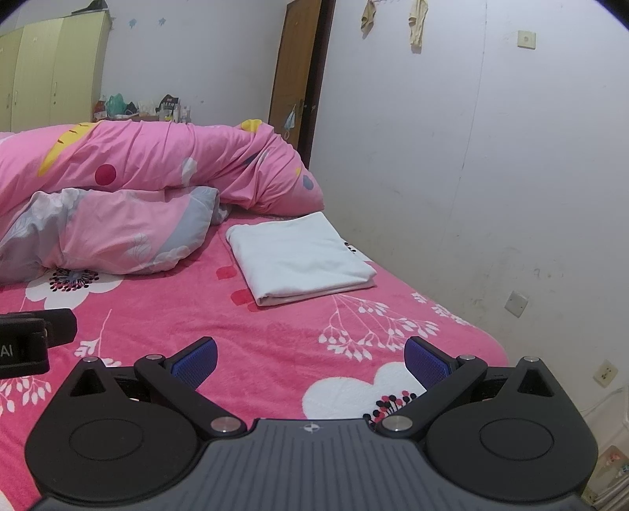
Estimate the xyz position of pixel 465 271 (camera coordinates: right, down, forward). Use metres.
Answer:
(0.668, 0.019, 1.154)

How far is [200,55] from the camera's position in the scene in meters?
1.924

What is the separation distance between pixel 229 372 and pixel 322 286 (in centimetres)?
23.1

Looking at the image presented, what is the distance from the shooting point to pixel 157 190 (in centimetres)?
57.0

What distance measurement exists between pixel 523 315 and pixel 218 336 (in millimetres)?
1107

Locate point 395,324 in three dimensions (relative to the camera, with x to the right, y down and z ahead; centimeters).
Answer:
(13.7, 9.4, 45.9)

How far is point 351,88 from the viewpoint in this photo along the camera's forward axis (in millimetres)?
1596

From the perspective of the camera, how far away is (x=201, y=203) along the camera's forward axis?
24.78 inches

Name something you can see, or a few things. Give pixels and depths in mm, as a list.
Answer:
- bed (275, 338): 400 mm
- folded white garment (301, 257): 557 mm

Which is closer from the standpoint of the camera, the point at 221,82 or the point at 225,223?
the point at 225,223

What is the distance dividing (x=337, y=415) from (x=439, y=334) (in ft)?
0.813

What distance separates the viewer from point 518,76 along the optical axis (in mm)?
754

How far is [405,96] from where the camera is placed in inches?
49.80

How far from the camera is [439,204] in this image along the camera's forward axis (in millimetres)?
1232

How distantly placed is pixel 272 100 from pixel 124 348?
268.4 centimetres

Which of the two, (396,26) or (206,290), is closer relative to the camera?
(206,290)

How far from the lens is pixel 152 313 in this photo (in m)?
0.405

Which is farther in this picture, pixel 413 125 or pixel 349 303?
pixel 413 125
